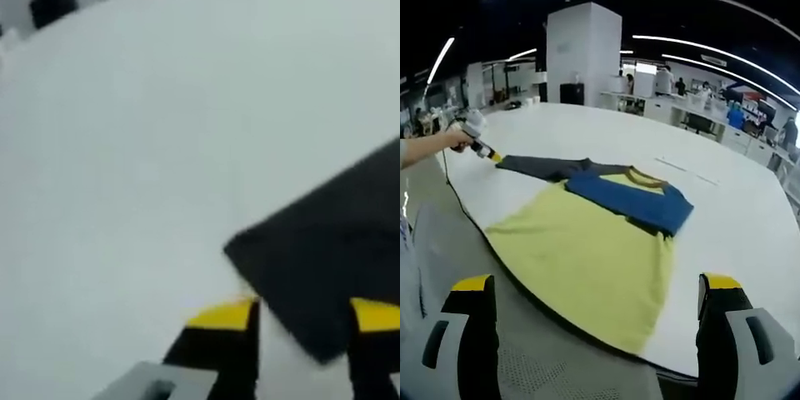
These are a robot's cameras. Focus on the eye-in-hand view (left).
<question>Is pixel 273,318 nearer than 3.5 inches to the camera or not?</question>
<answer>no</answer>
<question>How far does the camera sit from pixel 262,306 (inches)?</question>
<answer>Somewhere near 5.5 inches.</answer>
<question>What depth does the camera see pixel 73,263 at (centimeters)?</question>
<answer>Roughly 19.3 centimeters.</answer>
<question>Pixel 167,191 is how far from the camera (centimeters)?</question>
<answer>Its depth is about 20.4 centimeters.</answer>
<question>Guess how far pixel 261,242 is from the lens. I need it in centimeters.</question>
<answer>It's 15.9 centimeters away.</answer>
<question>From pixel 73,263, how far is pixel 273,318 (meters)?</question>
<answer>0.143 meters</answer>
